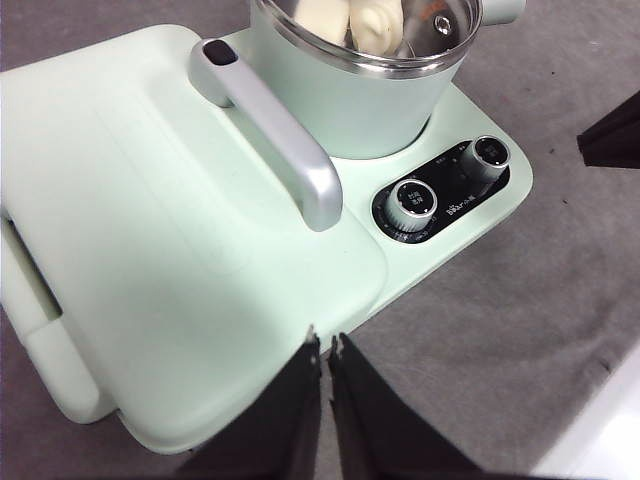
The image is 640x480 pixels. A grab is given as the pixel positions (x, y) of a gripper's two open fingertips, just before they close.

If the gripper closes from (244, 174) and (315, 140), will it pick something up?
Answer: Yes

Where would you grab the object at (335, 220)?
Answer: [[240, 178], [317, 135]]

